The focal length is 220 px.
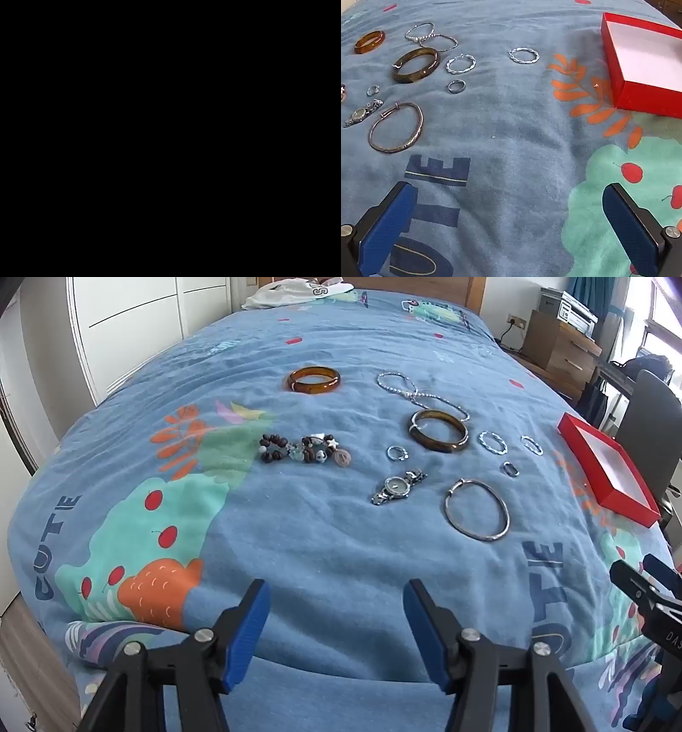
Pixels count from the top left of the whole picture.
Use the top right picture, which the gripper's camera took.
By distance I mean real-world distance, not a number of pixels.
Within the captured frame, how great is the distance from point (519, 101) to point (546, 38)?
0.495ft

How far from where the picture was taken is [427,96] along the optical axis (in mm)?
245

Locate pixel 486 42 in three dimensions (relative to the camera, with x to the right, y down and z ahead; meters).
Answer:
(-0.038, -0.143, 0.308)

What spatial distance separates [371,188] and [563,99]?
0.215 meters

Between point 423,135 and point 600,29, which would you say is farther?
point 600,29

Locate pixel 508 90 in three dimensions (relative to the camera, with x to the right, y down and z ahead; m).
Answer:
(-0.003, -0.052, 0.239)

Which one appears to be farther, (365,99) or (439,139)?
(365,99)

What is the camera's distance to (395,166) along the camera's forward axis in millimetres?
189

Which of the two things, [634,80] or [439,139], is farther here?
[634,80]

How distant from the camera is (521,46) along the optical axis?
0.300 metres

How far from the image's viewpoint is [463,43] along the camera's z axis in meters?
0.310

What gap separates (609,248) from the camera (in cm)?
14.0

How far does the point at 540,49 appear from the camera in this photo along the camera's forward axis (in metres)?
0.295

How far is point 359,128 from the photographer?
0.222 meters

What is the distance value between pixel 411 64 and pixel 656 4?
5.763ft

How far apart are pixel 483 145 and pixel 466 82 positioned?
9.4 centimetres

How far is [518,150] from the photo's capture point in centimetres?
19.6
